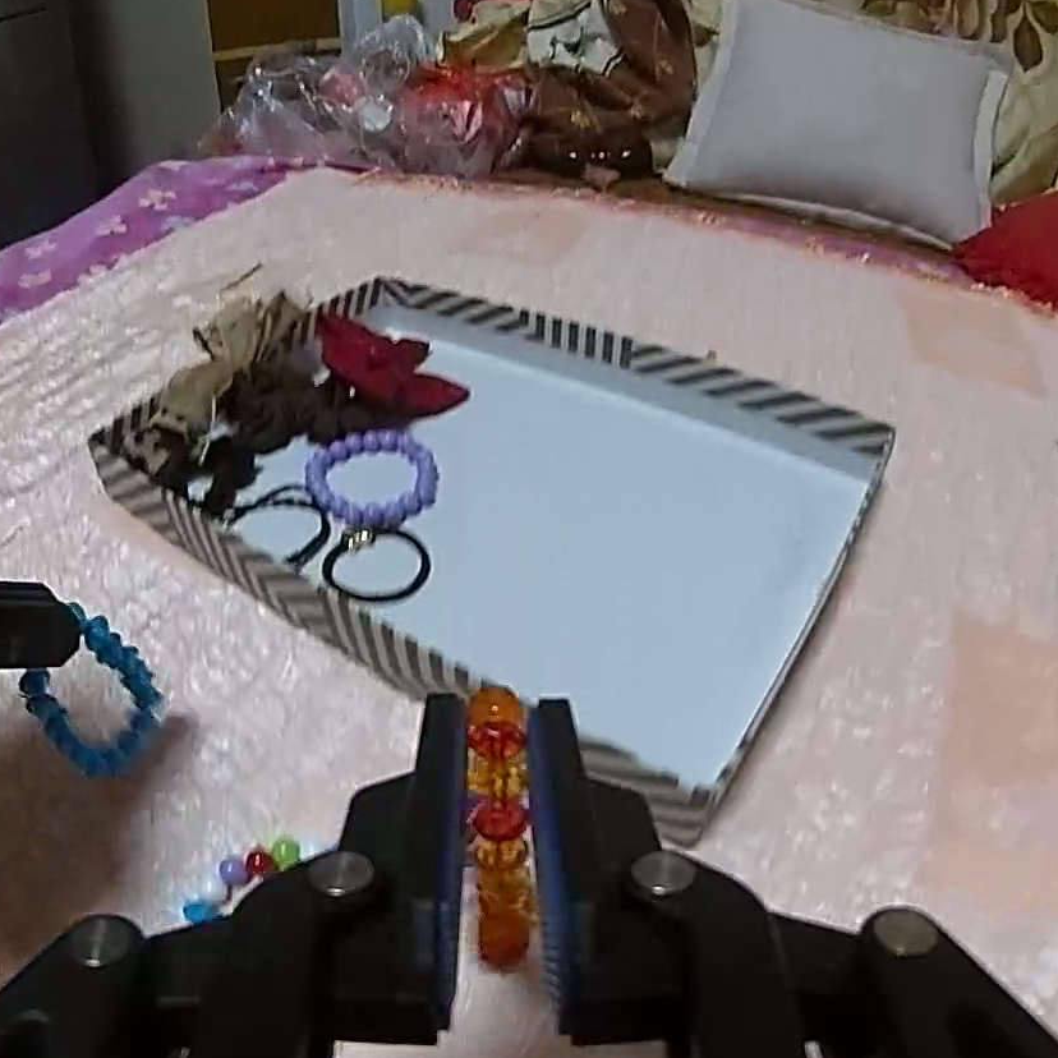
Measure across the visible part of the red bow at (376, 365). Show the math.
Real size ≈ 8.4 cm
Endpoints: (321, 347), (468, 396)
Size in pixels = √((468 − 321)² + (396 − 347)²) = 155 px
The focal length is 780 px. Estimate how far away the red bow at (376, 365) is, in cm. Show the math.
Distance from the camera = focal length × real size / size in pixels = 780 × 8.4 / 155 = 42.3 cm
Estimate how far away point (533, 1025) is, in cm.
18.3
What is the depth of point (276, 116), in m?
0.90
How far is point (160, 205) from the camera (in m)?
0.78
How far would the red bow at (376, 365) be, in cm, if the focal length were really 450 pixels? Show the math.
Distance from the camera = focal length × real size / size in pixels = 450 × 8.4 / 155 = 24.4 cm
